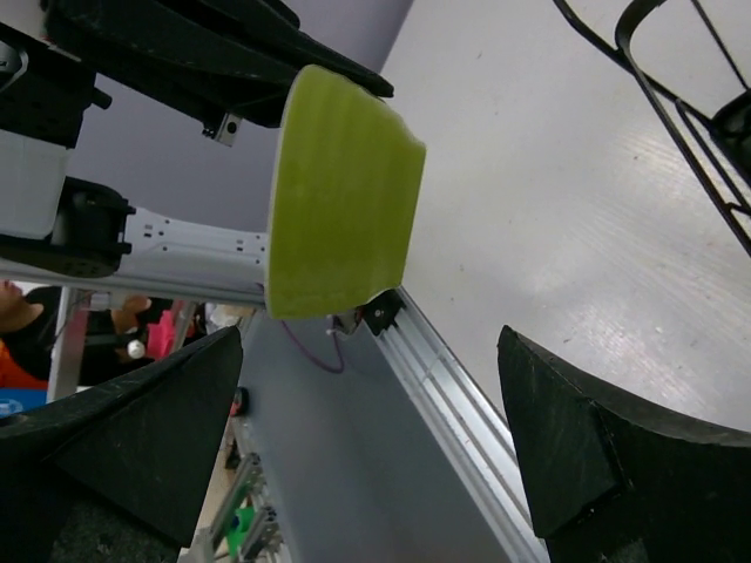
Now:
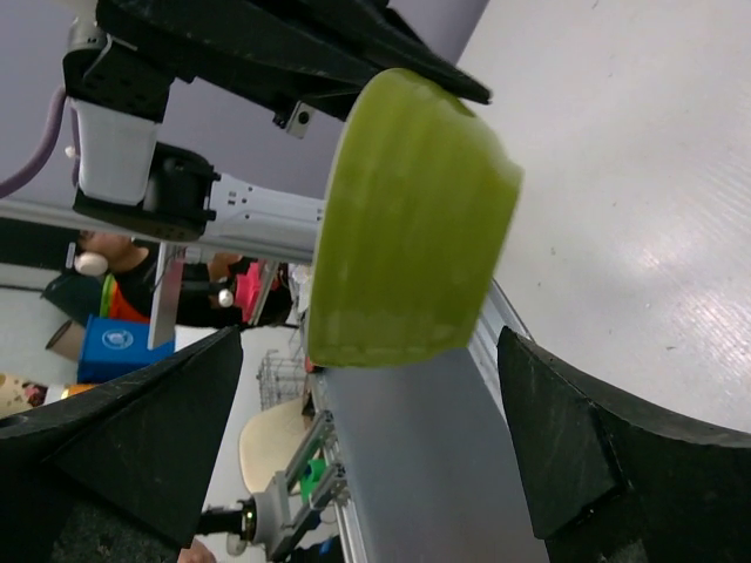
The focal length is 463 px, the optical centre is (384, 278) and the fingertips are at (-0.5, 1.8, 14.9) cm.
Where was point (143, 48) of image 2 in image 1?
[85, 60]
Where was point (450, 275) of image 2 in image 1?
[378, 237]
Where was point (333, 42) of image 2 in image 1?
[262, 51]
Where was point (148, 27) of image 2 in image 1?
[94, 40]
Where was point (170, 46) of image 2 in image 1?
[111, 59]
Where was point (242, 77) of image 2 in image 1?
[175, 91]
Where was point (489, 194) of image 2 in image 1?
[402, 168]
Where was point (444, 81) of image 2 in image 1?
[355, 78]
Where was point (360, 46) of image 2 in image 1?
[284, 53]
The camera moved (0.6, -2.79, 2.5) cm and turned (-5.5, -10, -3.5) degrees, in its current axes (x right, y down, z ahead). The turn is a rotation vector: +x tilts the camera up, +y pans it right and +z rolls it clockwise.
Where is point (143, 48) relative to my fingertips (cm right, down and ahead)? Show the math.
In image 1: (85, 60)
Lens distortion: small
Corrected for the turn = (85, 60) rotated by (5.5, 10, 3.5) degrees = (191, 11)
Shift in x = 191 - 143 = 48 px
Pixels from centre = 191 - 384 = -193 px
Depth = (focal length * move right - pixels from centre * move ahead) / shift = (463 * 0.6 - (-193) * 2.5) / 48 = (277.8 - (-482.5)) / 48 = 760.3 / 48 = 15.8 cm
Right of the camera ~ -8.3 cm
Down from the camera ~ -8.0 cm
From the fingertips = (right, down, depth) - fingertips = (-8.3, -8.0, 15.8) - (-0.5, 1.8, 14.9) = (-7.8, -9.8, 0.9) cm
Between the fingers? no
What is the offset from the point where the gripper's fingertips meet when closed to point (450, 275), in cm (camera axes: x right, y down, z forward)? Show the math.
In image 1: (378, 237)
Lens distortion: small
Corrected for the turn = (378, 237) rotated by (5.5, 10, 3.5) degrees = (464, 193)
Shift in y = 193 - 275 = -82 px
Pixels from centre = 193 - 278 = -85 px
Depth = (focal length * move down - pixels from centre * move ahead) / shift = (463 * (-2.79) - (-85) * 2.5) / (-82) = (-1291.77 - (-212.5)) / (-82) = -1079.27 / (-82) = 13.2 cm
Right of the camera = (x - centre x) * depth / focal length = (450 - 384) * 13.2 / 463 = 1.9 cm
Down from the camera = (y - centre y) * depth / focal length = (275 - 278) * 13.2 / 463 = -0.1 cm
From the fingertips = (right, down, depth) - fingertips = (1.9, -0.1, 13.2) - (-0.5, 1.8, 14.9) = (2.4, -1.9, -1.7) cm
Between the fingers? no
